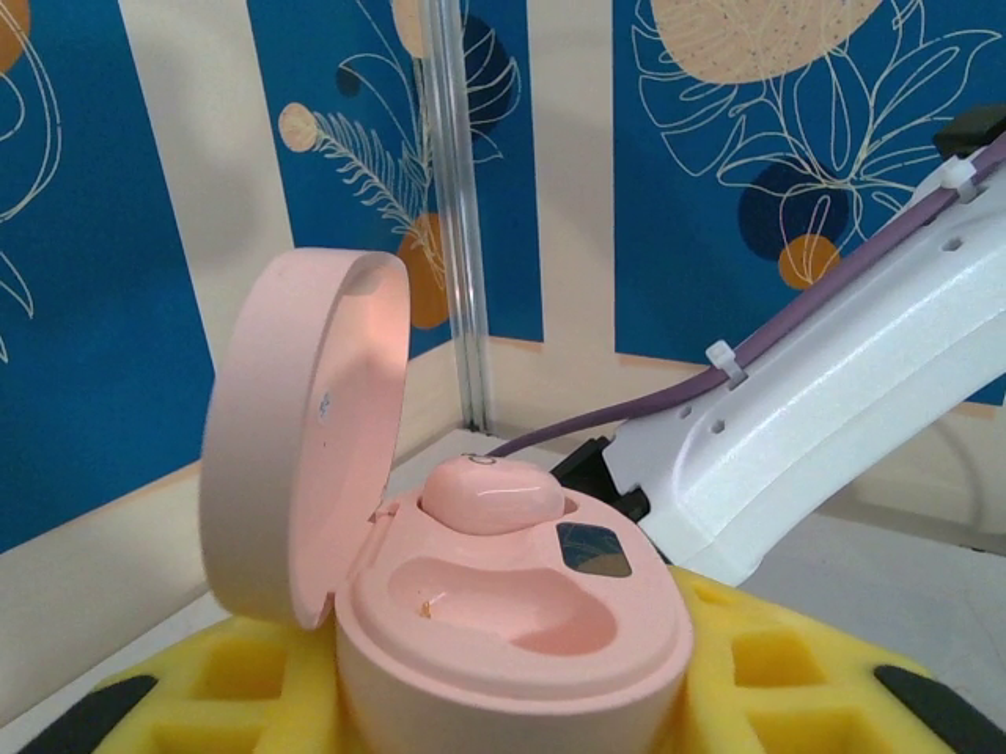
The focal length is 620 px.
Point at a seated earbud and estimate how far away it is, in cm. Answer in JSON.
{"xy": [491, 495], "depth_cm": 8.4}
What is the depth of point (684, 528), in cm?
20.7
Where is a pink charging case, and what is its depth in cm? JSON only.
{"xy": [472, 691], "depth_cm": 5.3}
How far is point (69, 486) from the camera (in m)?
0.53
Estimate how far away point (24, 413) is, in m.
0.50
